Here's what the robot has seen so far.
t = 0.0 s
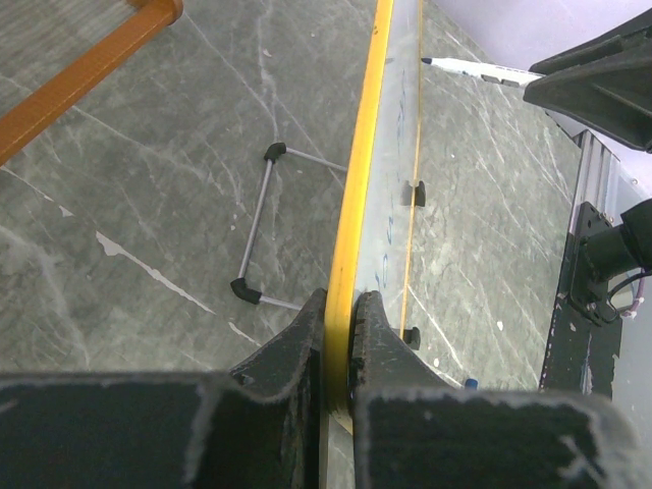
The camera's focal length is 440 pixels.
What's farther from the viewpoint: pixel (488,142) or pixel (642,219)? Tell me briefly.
It's pixel (488,142).
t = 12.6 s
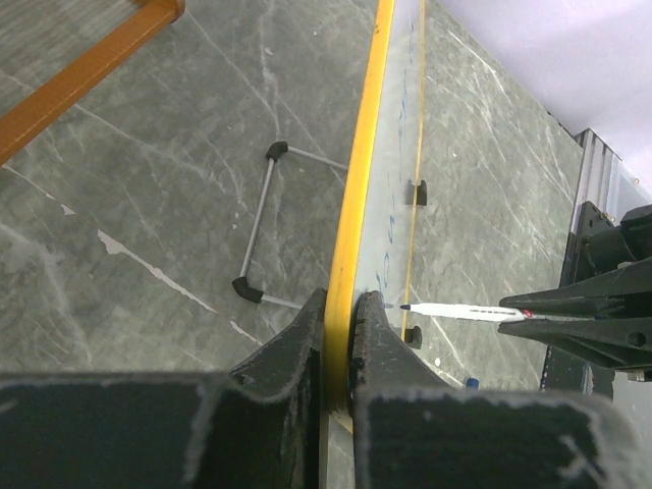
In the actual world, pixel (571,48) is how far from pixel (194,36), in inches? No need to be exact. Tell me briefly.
Best guess: 23 in.
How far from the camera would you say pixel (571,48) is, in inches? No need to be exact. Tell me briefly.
It's 26 in away.
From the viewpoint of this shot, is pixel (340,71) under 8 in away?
no
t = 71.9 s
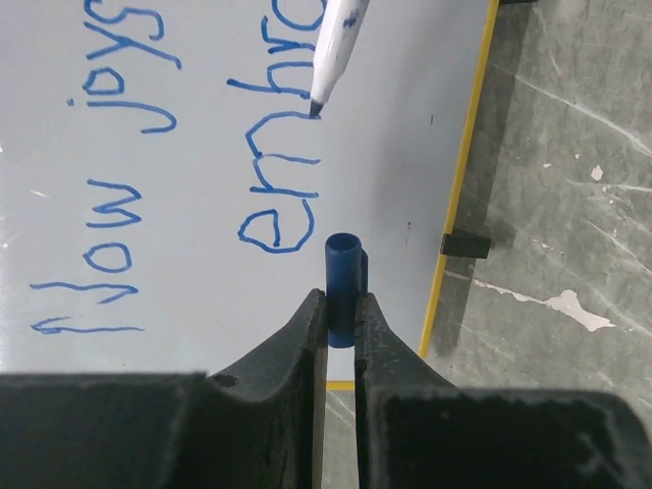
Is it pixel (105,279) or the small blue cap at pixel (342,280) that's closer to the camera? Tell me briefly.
Going with the small blue cap at pixel (342,280).
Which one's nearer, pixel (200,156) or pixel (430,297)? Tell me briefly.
Pixel (200,156) is closer.
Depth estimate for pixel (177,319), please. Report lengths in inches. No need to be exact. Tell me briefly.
I'd say 10 in.
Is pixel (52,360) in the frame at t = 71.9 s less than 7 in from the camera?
no
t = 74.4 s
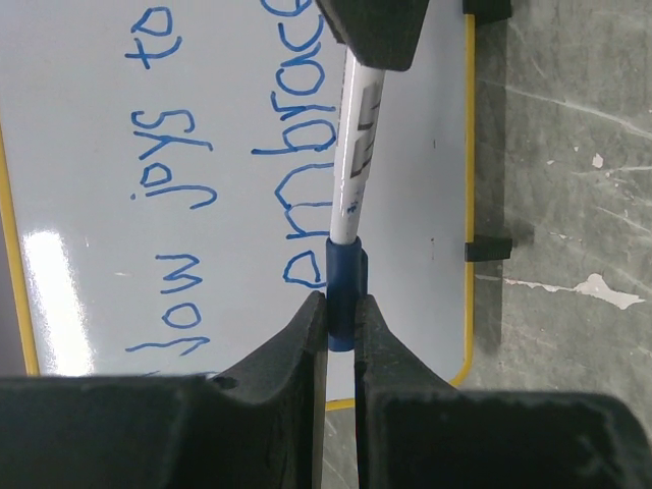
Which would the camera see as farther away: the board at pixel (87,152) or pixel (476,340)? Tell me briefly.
Pixel (476,340) is more distant.
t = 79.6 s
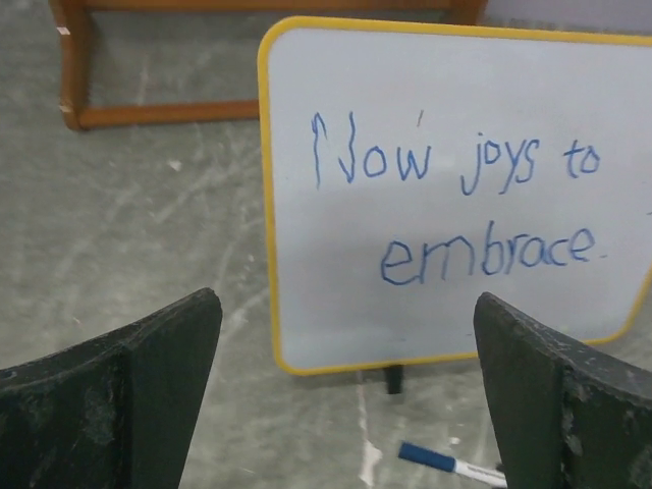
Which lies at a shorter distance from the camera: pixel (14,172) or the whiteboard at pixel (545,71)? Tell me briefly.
The whiteboard at pixel (545,71), I think.
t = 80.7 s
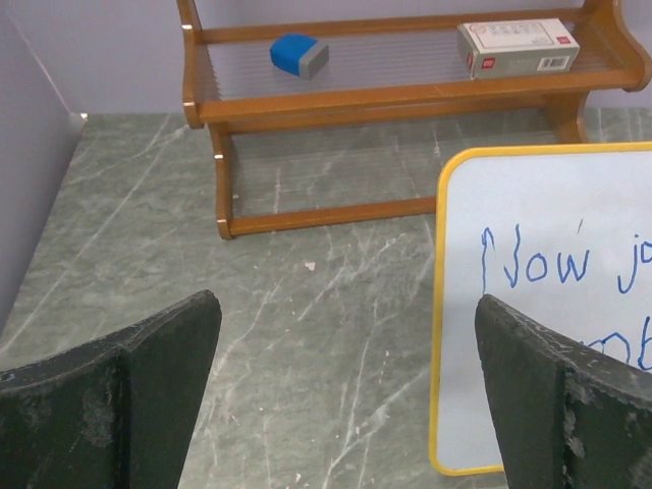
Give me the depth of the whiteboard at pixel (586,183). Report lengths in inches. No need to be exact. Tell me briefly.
Roughly 11 in.
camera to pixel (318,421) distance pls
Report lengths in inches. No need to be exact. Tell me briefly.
It's about 17 in away.
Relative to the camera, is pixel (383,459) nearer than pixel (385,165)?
yes
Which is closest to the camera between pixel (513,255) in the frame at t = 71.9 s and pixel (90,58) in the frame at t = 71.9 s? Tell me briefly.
Pixel (90,58) in the frame at t = 71.9 s is the nearer one.
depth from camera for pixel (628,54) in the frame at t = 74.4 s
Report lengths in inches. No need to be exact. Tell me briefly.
Its depth is about 9 in.
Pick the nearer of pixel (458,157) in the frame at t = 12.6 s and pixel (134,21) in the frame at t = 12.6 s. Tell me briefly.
pixel (134,21) in the frame at t = 12.6 s
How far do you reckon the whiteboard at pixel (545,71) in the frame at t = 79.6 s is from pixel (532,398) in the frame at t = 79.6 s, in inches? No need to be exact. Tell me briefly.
I get 10 in.
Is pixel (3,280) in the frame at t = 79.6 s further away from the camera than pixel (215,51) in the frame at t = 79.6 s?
no
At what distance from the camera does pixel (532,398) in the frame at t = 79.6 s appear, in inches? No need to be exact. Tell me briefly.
About 4 in from the camera.
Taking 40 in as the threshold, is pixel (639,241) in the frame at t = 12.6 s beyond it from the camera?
no
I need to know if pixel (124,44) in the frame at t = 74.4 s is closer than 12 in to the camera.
yes
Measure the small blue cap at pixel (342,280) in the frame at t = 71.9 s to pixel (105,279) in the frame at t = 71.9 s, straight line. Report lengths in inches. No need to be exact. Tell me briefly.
It comes to 6 in.
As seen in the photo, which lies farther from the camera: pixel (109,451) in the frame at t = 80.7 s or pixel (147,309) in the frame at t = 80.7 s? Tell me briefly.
My answer is pixel (147,309) in the frame at t = 80.7 s.
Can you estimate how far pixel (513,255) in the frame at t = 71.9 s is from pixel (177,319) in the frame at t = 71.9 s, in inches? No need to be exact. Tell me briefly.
Estimated: 8 in.
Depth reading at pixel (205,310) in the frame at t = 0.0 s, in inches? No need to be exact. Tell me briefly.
13 in.
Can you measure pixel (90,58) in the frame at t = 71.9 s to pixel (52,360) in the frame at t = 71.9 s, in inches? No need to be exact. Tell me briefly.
It comes to 6 in.
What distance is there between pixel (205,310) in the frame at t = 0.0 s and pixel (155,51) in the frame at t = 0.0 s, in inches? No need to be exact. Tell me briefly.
I get 9 in.
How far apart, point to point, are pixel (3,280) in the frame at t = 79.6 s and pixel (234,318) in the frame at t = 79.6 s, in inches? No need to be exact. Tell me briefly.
I get 8 in.
